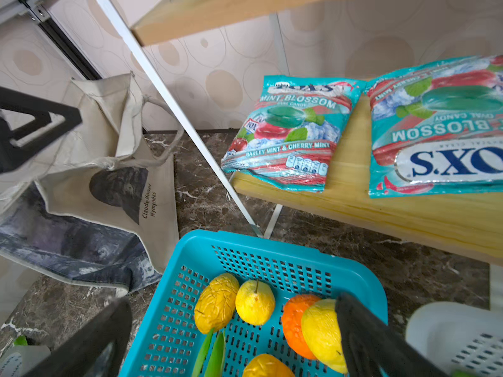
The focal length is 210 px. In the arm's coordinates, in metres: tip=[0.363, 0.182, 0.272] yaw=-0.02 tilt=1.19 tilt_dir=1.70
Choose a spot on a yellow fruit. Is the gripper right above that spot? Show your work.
Yellow fruit: pixel (321, 333)
Spot straight below the gripper: (298, 347)
Offset right in the picture ≈ 0.030 m
Offset up in the picture ≈ 0.006 m
Picture right, in the arm's axes = (cos(yaw), sin(yaw)) = (cos(-0.02), sin(-0.02)) = (1.000, -0.020)
Picture up, in the arm's axes = (-sin(yaw), cos(yaw)) = (0.020, 1.000)
Move = offset right × picture right + offset up × picture up = 0.030 × (1.000, -0.020) + 0.006 × (0.020, 1.000) = (0.030, 0.005) m
New position = tip + move = (0.363, 0.182) + (0.030, 0.005) = (0.393, 0.187) m
Distance to move = √(0.030² + 0.005²) = 0.030 m
Lined up (within 0.02 m)? 0.030 ≥ 0.02, so no
